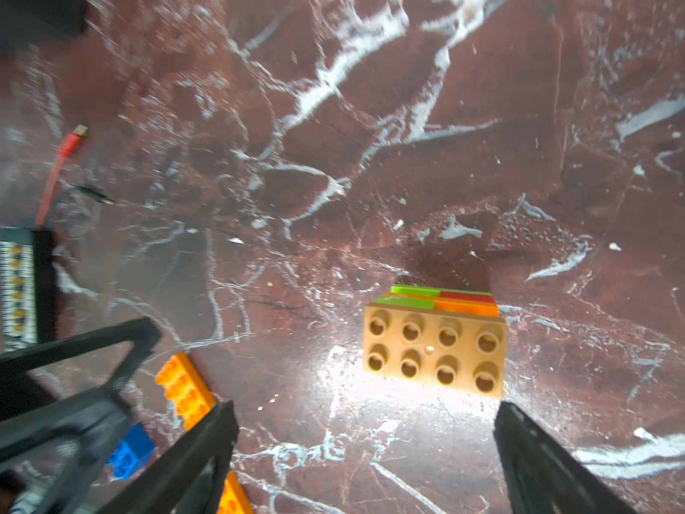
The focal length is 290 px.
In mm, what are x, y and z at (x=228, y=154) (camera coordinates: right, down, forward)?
(-96, -81, 253)

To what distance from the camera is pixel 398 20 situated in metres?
0.191

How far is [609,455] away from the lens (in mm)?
161

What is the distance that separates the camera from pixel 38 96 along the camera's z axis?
352mm

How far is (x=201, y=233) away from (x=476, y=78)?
0.812 ft

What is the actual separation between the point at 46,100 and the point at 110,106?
10.9cm

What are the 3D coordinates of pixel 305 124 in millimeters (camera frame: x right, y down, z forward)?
(-27, -95, 223)

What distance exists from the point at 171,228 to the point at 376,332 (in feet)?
0.777

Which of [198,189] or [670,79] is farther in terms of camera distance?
[198,189]

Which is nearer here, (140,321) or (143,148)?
(140,321)

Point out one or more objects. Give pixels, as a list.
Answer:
- red wire (58, 168)

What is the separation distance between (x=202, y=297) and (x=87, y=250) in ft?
0.548

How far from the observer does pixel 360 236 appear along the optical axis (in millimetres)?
212

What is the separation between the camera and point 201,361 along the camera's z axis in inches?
11.14

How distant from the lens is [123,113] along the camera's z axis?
299 millimetres

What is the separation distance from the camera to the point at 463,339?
12.6 cm

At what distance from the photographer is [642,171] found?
0.477 ft

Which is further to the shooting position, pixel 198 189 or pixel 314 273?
pixel 198 189
